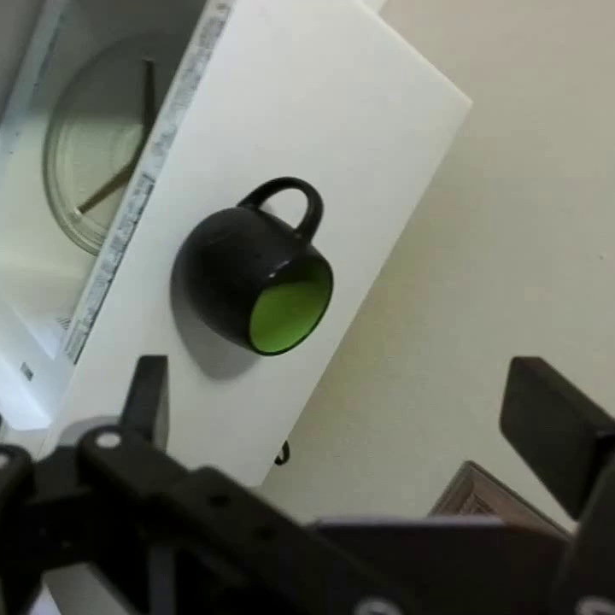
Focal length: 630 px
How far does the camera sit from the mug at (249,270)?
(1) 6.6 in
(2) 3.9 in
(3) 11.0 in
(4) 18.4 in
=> (4)
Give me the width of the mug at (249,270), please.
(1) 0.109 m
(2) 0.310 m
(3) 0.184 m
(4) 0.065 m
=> (1)
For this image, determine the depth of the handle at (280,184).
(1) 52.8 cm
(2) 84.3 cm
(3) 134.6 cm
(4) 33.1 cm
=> (1)
